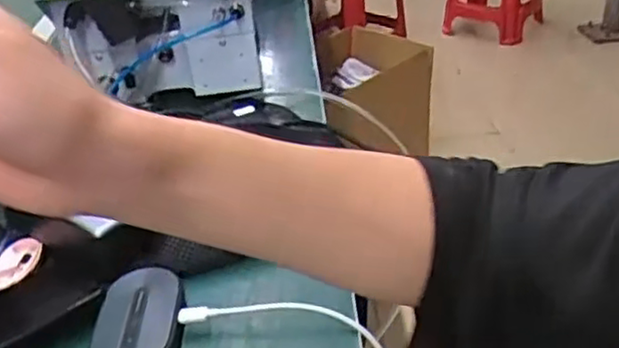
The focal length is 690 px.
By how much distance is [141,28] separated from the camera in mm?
734

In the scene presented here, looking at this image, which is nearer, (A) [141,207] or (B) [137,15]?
(A) [141,207]

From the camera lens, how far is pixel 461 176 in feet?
1.25

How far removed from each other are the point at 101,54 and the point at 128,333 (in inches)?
14.65

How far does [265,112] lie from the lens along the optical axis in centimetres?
70.1

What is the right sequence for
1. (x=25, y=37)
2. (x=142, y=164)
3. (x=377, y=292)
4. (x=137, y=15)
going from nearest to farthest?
(x=25, y=37), (x=142, y=164), (x=377, y=292), (x=137, y=15)

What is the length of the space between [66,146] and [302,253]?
141mm

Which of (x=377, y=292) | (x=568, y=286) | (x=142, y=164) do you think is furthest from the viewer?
(x=377, y=292)

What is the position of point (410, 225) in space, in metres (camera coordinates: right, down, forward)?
(0.053, 0.027, 0.361)

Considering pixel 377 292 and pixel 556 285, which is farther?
pixel 377 292

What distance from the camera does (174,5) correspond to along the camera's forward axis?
28.56 inches

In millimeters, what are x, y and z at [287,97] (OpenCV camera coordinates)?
(-27, -92, 829)

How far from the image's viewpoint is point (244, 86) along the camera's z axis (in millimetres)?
816

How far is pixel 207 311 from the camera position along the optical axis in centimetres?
49.4

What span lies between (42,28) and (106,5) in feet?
0.32

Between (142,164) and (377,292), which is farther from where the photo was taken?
(377,292)

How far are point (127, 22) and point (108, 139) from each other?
20.02 inches

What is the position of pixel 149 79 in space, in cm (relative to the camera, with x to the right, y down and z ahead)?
(-18.4, -10.9, 79.8)

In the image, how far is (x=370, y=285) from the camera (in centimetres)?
37.4

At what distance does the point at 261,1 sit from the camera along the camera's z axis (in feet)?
3.85

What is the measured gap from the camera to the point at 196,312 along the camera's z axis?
495 mm

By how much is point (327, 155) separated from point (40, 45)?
15.1cm
